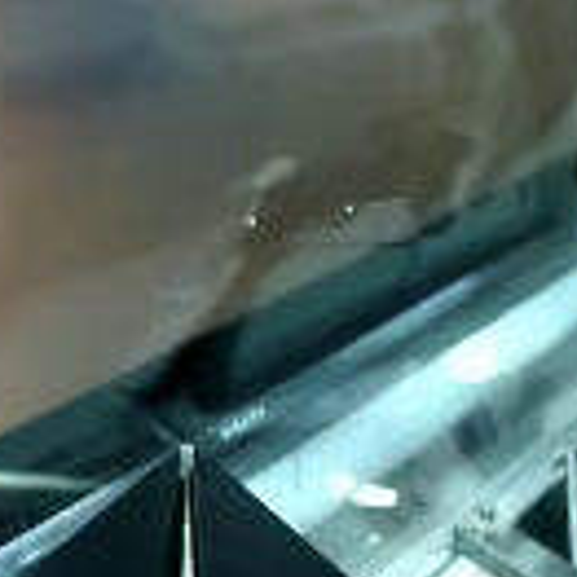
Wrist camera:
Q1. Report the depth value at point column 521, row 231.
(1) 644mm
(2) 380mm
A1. 1

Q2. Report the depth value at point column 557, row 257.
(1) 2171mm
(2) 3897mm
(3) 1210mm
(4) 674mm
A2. 4

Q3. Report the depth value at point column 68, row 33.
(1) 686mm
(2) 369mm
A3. 2

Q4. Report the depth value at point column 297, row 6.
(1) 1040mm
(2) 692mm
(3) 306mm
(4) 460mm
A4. 4

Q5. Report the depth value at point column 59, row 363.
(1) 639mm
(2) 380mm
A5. 2

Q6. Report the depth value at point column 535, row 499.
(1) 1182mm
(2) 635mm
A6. 2

